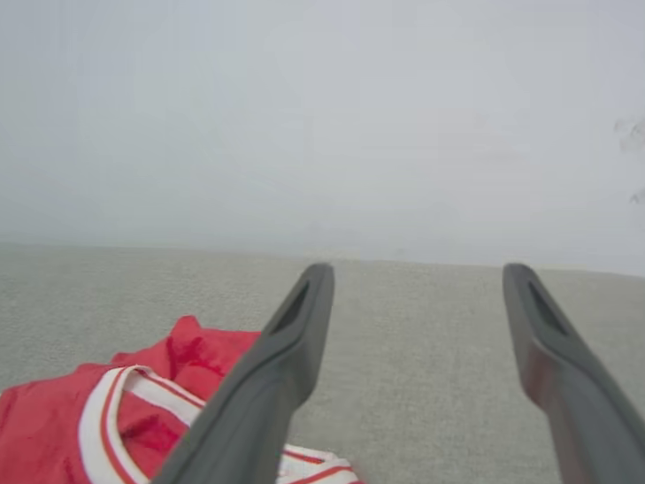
how much behind pixel (471, 394) is pixel (321, 26) -> 27.1 centimetres.
how much behind pixel (119, 471) is pixel (587, 249) -> 34.1 centimetres.
how much behind pixel (272, 428) is pixel (587, 185) -> 45.1 centimetres.
distance from camera to pixel (454, 202)? -> 59.3 centimetres.
Estimate, in the real 3D scene, the distance from pixel (321, 26) to pixel (454, 202). -> 28.4 centimetres.
Q: distance between pixel (587, 249) and pixel (471, 394)? -> 41.5 centimetres.
